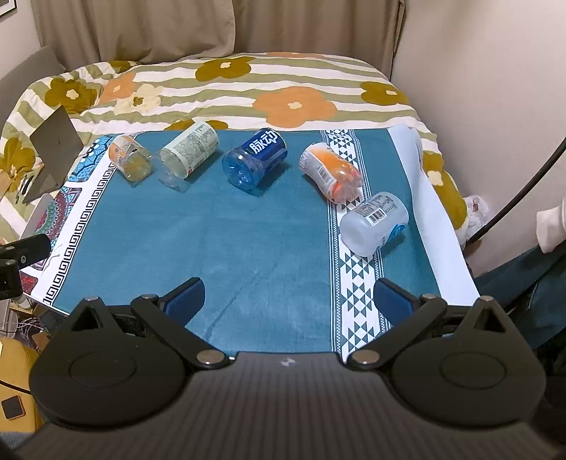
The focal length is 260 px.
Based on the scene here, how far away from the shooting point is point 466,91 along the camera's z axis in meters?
0.707

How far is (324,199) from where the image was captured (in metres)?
0.391

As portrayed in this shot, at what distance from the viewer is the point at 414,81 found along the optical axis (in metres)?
1.048

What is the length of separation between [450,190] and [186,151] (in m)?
0.595

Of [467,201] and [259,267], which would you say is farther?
[467,201]

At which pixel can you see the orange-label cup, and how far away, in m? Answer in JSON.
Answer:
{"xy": [130, 158], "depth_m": 0.367}

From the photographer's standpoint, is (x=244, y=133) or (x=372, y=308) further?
(x=244, y=133)

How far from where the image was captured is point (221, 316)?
0.933ft

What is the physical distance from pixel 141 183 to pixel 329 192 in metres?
0.314

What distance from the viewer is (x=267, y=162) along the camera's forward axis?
373mm

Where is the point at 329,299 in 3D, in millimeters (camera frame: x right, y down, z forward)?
(51, 95, 301)

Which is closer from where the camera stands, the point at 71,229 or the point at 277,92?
the point at 71,229

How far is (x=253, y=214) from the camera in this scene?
0.371 metres

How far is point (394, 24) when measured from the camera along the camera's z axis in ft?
3.388

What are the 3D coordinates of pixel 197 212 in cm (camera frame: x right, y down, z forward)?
(-13.1, -1.1, 37.1)

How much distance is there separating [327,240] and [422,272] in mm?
138

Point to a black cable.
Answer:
(529, 185)

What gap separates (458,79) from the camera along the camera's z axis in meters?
0.730

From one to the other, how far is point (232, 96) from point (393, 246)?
83.6 cm
